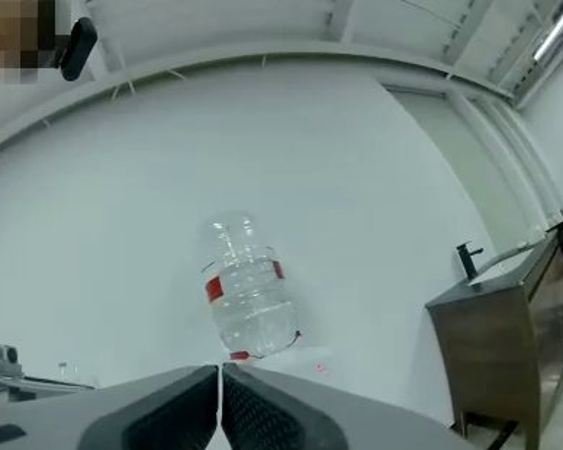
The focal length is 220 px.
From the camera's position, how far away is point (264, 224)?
3.195 ft

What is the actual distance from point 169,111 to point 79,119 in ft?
2.378

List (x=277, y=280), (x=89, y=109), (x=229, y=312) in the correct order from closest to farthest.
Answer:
(x=229, y=312) → (x=277, y=280) → (x=89, y=109)

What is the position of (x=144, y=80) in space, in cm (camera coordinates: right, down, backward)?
(-97.7, -117.7, -135.0)

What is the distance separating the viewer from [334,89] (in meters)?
1.611

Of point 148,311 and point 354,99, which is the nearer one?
point 148,311

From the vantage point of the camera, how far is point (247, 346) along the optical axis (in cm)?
50.6

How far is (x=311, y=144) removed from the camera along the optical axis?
4.135 feet

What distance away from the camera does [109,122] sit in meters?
1.108

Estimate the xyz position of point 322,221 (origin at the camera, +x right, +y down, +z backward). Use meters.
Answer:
(0.191, -0.018, -1.042)

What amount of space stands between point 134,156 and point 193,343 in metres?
1.025

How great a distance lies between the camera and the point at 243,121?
1256mm

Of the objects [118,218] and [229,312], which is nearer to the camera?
[229,312]

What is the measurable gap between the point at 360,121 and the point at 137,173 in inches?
56.30

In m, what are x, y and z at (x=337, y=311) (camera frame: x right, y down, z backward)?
(0.239, 0.343, -0.871)

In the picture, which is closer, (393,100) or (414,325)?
(414,325)

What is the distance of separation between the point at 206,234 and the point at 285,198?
20.18 inches

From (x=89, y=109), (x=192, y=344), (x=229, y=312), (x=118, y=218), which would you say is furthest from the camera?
(x=89, y=109)

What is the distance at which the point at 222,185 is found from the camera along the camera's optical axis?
1.021m

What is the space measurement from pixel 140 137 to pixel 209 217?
0.714 m

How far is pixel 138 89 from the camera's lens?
129.9cm

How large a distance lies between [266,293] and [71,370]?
0.872 meters

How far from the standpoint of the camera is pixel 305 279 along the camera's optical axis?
90.2 centimetres
